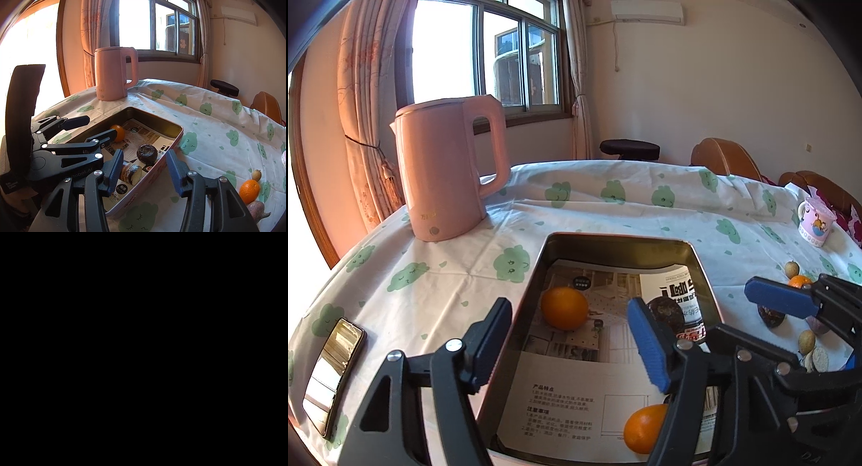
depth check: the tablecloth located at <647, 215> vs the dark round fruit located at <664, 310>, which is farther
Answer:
the tablecloth
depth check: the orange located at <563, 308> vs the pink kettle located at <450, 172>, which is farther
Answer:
the pink kettle
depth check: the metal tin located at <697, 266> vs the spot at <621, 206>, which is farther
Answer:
the spot at <621, 206>
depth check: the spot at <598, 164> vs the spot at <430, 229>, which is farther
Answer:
the spot at <598, 164>
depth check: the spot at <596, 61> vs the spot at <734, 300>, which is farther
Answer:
the spot at <596, 61>
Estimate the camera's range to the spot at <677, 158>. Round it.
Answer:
approximately 84 in
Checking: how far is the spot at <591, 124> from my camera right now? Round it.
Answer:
approximately 84 in
